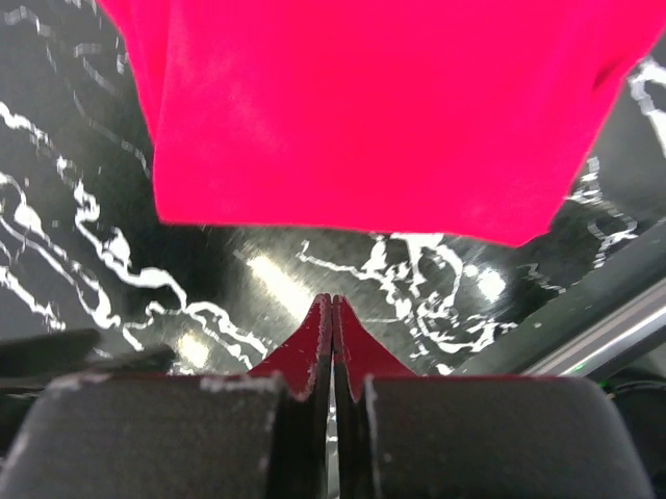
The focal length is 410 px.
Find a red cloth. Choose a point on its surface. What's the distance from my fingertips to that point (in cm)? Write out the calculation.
Where the fingertips would meet: at (332, 307), depth ≈ 14.9 cm
Red cloth: at (366, 114), depth ≈ 19.1 cm
Forward = object depth − fingertip depth = 19.1 − 14.9 = 4.2 cm
Right of the fingertips ≈ 1.6 cm
Down from the fingertips ≈ -8.5 cm
Straight-line distance = √(forward² + right² + down²) = √(4.2² + 1.6² + (-8.5)²) = 9.6 cm
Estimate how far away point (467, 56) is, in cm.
18.3
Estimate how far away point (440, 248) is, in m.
0.236
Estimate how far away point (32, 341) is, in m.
0.226
